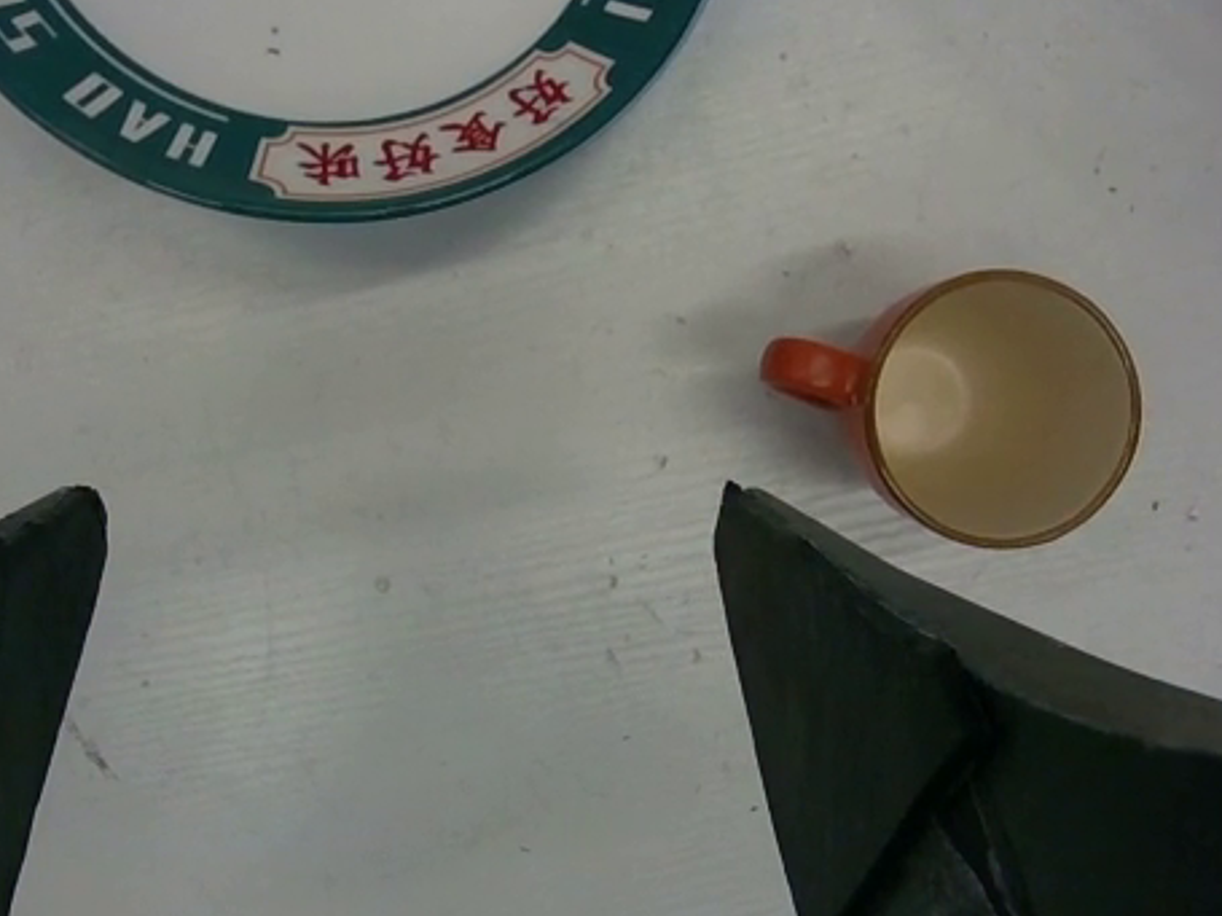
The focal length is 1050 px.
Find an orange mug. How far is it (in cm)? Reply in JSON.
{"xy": [992, 406], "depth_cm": 28.1}
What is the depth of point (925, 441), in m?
0.291
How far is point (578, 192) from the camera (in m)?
0.295
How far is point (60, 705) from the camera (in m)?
0.135
